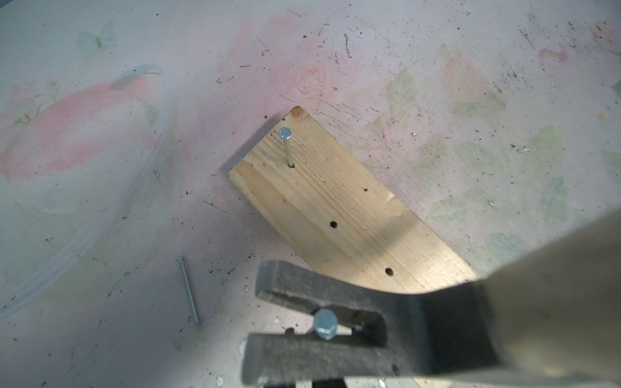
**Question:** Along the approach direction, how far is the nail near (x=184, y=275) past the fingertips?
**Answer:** 3.2 inches.

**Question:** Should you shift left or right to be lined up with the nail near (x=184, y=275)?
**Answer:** Left.

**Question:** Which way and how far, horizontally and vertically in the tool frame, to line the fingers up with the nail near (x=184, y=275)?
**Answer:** Left by 4.1 inches; down by 1.8 inches.

